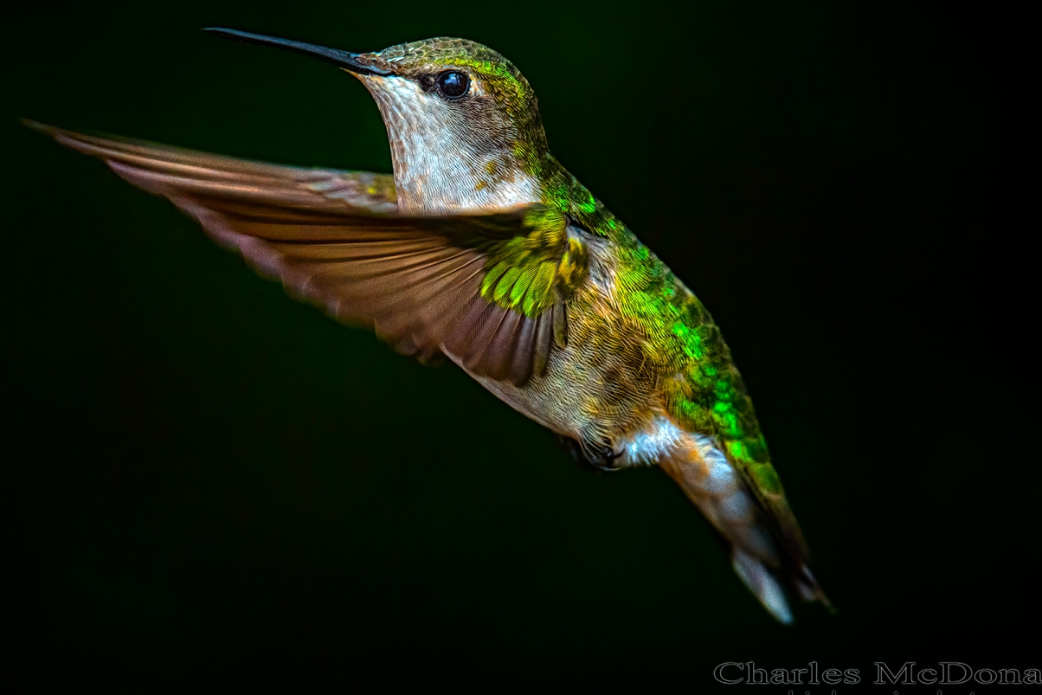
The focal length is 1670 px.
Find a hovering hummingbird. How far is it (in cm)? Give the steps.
Position in the image: (499, 280)
Endpoints: (208, 28), (824, 599)
Span in the image = sqrt((824 - 208)^2 + (599 - 28)^2) = 840 px
Physical span: about 8.1 cm
Depth = focal length * physical span / span in the image = 1670 * 8.1 / 840 = 16.1 cm
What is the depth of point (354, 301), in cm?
14.4
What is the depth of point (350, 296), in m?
0.144
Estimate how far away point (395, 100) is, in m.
0.160
